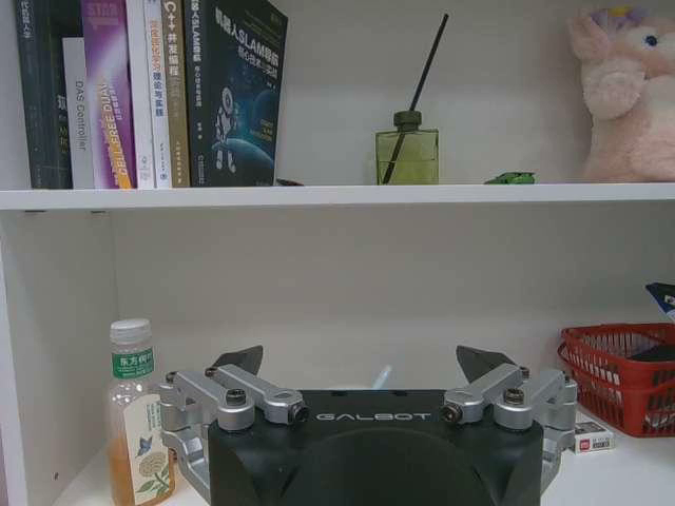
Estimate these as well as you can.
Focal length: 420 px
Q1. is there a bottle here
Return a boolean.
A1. true

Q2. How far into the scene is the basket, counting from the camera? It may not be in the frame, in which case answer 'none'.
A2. 56.5 centimeters

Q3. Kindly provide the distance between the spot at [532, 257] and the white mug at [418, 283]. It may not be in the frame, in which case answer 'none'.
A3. none

